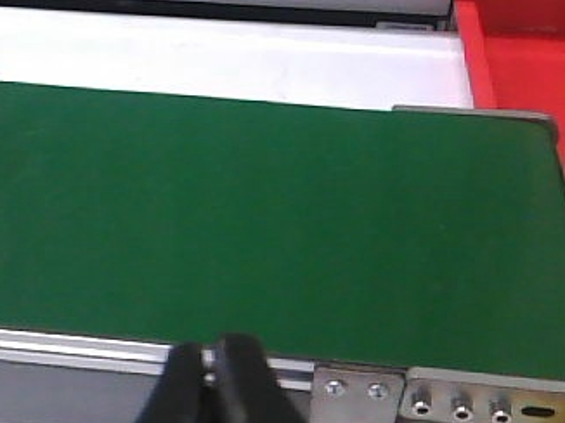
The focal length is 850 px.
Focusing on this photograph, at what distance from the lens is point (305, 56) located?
569 millimetres

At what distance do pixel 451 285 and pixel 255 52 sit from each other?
0.271 metres

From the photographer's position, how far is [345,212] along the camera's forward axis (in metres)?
0.374

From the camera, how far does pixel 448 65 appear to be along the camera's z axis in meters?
0.571

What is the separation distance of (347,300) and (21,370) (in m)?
0.132

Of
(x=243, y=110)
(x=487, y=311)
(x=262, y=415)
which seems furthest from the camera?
(x=243, y=110)

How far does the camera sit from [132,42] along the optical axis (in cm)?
56.9

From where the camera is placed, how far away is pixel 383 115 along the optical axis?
1.377 ft

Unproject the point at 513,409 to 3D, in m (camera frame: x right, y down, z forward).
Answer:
(0.083, 0.072, 0.325)

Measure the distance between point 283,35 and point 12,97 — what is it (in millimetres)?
228

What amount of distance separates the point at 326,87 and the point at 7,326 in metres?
0.290

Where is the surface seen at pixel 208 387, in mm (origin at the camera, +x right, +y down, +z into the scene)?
(-8, 20, 98)

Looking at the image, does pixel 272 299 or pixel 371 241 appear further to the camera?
pixel 371 241

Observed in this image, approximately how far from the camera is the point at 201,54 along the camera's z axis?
0.564 metres

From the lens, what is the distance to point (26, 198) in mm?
367

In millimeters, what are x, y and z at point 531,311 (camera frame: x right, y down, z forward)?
(95, 38, 344)

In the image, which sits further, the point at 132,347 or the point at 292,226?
the point at 292,226

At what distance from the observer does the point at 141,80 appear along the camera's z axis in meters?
0.542

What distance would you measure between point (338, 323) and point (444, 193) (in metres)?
0.089

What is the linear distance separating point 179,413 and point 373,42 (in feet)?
1.695

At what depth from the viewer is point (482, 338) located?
333 millimetres

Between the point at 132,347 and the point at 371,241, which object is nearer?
the point at 132,347

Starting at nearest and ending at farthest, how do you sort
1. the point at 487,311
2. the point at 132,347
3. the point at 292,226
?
the point at 132,347
the point at 487,311
the point at 292,226
